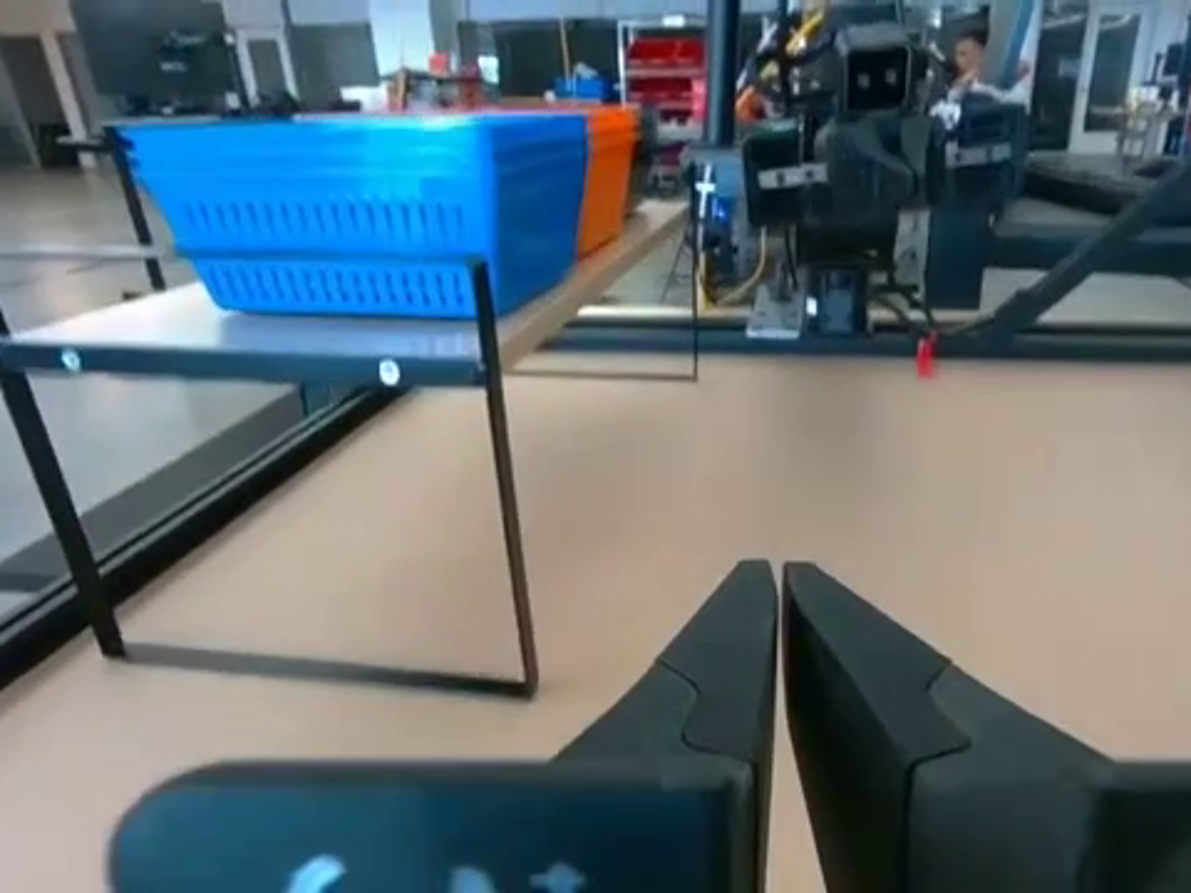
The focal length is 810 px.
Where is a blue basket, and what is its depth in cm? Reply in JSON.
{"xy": [341, 187], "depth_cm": 28.5}
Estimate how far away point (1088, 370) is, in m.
0.506
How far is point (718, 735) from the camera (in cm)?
6.1
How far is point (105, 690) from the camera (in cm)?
29.1
